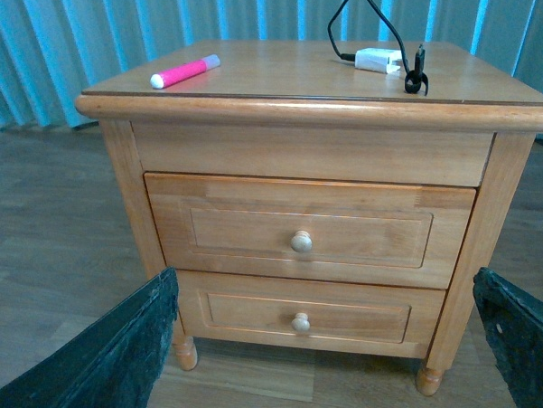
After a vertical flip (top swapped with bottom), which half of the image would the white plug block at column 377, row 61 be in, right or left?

Right.

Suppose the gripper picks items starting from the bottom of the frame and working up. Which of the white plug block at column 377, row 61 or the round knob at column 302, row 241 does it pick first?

The round knob.

